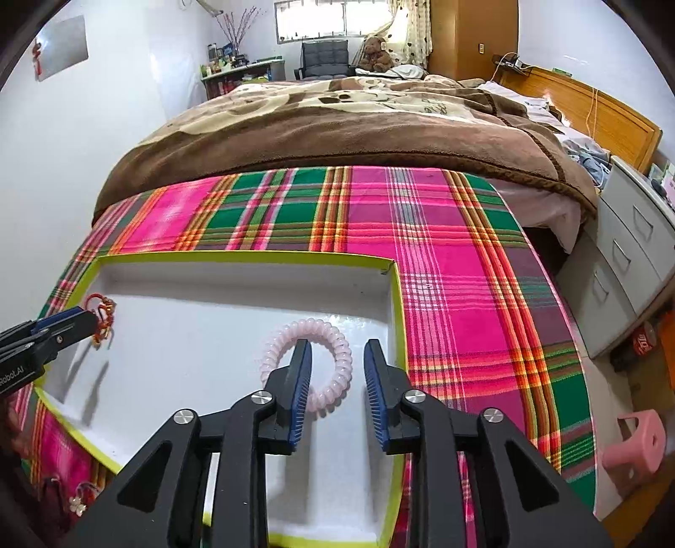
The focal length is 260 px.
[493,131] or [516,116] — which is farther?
[516,116]

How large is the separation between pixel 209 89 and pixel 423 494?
2.911 metres

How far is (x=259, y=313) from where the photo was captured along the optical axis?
0.544 feet

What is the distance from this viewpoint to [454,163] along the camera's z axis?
20.10 inches

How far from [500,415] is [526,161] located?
0.732 metres

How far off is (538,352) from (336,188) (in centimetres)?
24.1

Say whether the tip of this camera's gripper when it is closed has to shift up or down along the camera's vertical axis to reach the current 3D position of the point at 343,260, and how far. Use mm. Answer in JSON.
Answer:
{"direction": "up", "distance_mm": 50}

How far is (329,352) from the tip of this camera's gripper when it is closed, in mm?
18

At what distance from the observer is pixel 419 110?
0.741 meters

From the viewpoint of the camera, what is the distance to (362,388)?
0.132 meters

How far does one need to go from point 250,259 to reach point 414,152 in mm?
514

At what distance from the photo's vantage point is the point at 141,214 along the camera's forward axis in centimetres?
27.8

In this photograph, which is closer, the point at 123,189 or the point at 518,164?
the point at 518,164

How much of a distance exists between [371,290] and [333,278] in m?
0.024

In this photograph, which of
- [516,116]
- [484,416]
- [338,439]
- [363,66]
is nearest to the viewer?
[484,416]

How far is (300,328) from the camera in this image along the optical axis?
0.494ft

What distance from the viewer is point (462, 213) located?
22.9 centimetres

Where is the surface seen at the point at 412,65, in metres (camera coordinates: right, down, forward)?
(0.744, -2.088, 1.755)

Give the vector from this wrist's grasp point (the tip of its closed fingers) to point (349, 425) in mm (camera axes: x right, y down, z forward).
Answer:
(6, 37, -10)

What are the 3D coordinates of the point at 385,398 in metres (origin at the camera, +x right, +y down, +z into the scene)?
(0.017, 0.039, 0.080)

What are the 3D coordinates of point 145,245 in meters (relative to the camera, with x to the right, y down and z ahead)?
(-0.213, -0.041, 0.232)

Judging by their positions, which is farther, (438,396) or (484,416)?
(438,396)

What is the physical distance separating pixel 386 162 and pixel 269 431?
0.577 m

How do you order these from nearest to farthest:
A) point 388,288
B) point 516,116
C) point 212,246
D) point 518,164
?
point 388,288
point 212,246
point 518,164
point 516,116

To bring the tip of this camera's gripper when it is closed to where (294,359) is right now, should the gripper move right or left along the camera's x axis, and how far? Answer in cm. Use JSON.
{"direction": "left", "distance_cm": 1.8}

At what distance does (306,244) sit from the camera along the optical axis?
0.210 metres

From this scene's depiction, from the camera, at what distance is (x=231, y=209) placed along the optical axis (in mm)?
254
